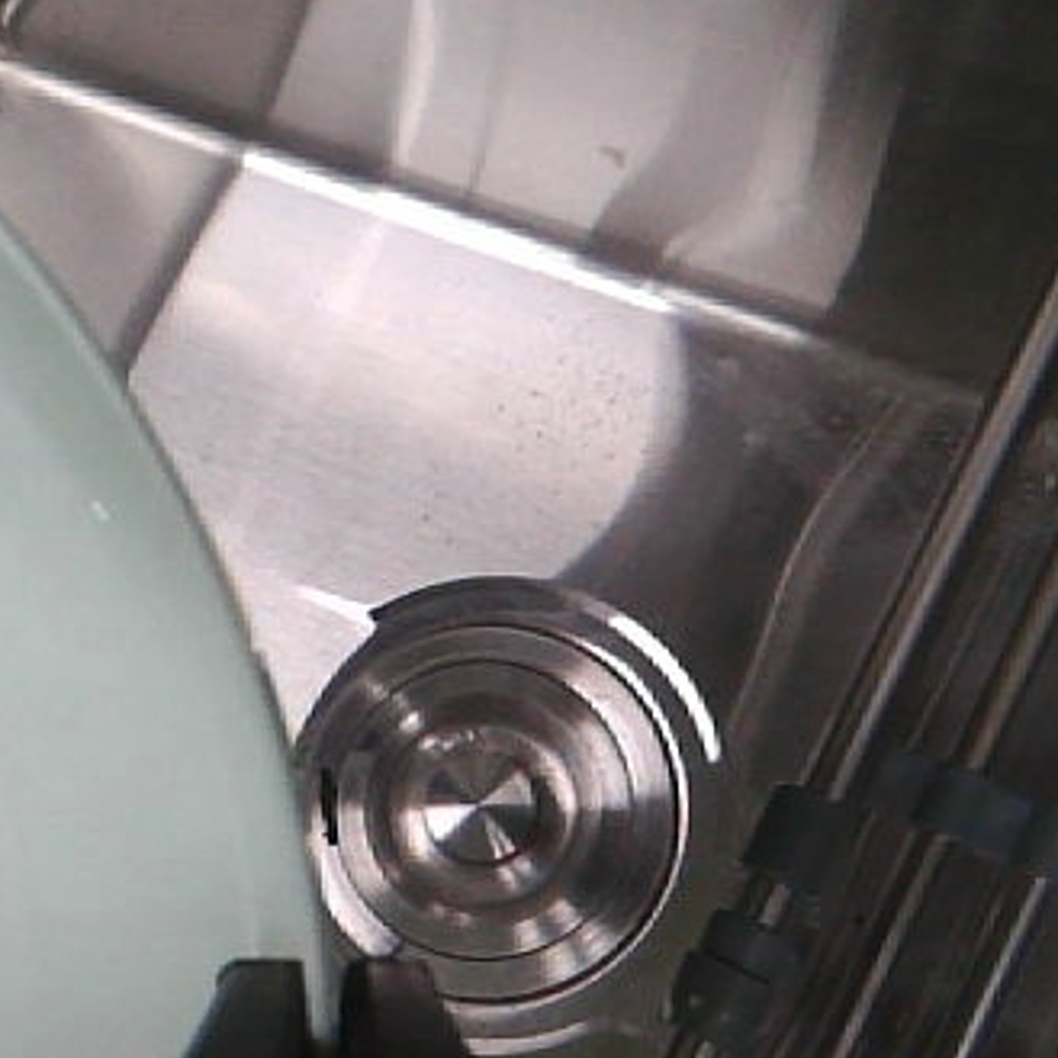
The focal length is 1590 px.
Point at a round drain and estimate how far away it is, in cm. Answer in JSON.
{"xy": [506, 747], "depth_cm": 46.2}
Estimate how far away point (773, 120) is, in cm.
38.3
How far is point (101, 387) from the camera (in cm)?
13.8
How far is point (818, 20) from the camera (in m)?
0.323
